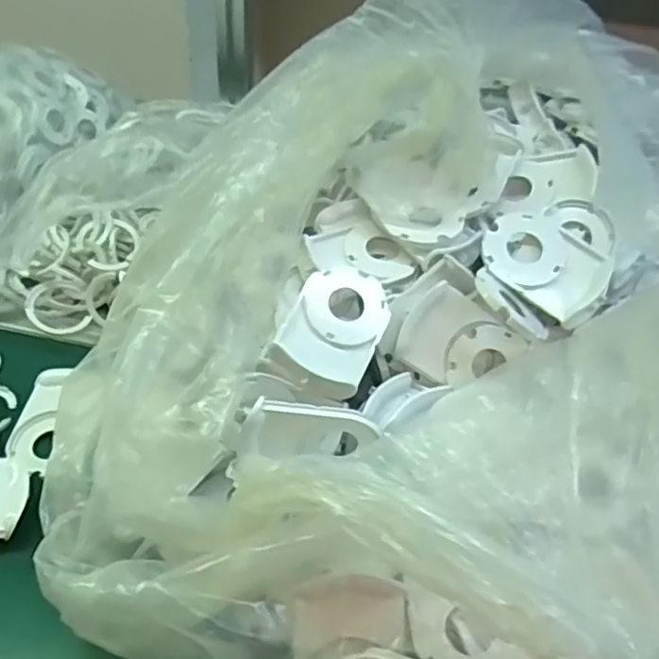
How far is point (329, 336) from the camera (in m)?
0.385
